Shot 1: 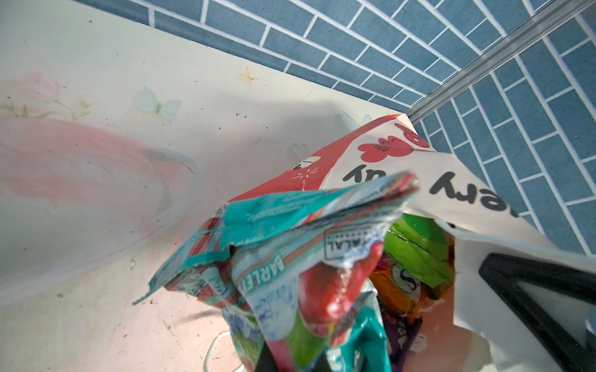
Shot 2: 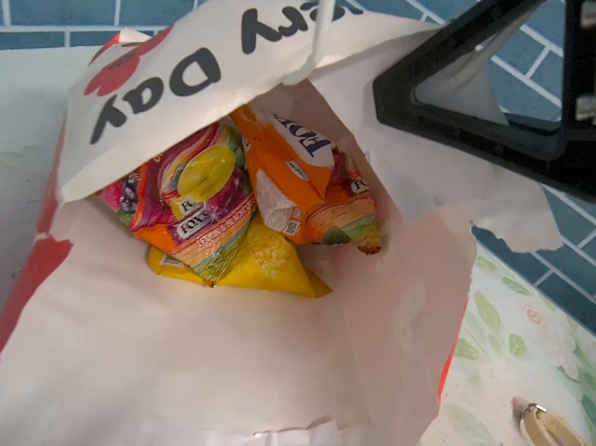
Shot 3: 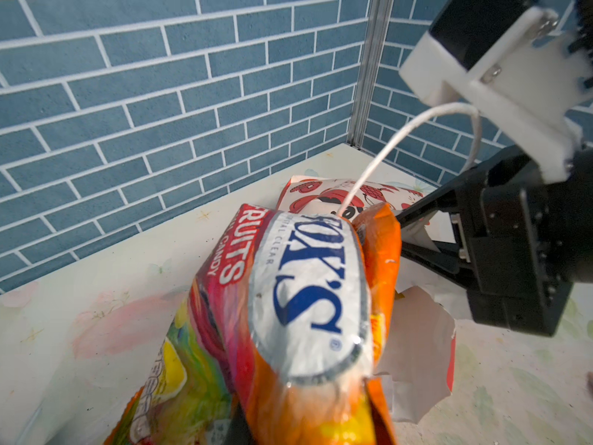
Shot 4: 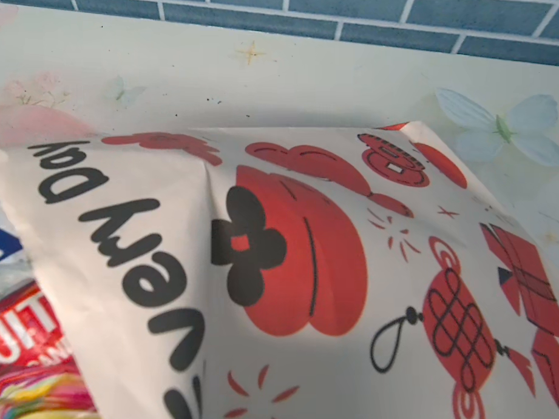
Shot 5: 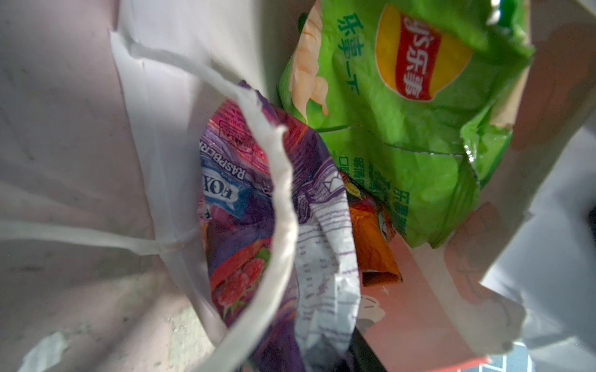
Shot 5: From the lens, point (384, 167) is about 0.120 m away.
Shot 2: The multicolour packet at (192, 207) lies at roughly 0.269 m from the camera.
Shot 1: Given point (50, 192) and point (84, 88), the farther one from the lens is point (84, 88).
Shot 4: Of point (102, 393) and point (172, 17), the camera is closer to point (102, 393).
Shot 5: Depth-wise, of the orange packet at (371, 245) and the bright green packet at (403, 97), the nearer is the bright green packet.
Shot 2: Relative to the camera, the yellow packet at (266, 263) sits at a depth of 0.300 m.
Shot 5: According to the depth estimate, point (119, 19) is 0.073 m from the camera.
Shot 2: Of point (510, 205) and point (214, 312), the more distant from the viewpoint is point (214, 312).
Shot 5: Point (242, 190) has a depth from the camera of 0.089 m.
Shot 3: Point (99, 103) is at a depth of 0.355 m.
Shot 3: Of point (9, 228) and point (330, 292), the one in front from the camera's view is point (330, 292).
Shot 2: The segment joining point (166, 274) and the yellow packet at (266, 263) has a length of 0.072 m.
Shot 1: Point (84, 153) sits 0.195 m from the camera.
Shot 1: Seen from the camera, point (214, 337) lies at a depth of 0.200 m.
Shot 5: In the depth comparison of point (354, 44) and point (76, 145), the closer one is point (76, 145).
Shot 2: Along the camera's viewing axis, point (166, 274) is 0.295 m out.
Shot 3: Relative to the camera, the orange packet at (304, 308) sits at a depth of 0.067 m.
